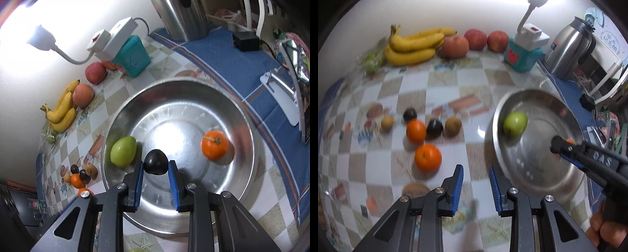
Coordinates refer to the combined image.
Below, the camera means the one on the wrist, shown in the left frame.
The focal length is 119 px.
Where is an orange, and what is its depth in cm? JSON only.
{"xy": [214, 145], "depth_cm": 12.7}
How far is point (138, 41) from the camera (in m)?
0.203
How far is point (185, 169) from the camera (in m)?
0.162
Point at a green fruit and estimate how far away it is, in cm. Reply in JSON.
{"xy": [123, 153], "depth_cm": 17.6}
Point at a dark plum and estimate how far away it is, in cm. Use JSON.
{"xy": [155, 162], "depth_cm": 12.1}
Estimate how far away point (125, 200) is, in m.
0.066
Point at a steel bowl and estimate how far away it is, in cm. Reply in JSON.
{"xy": [250, 124], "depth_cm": 11.1}
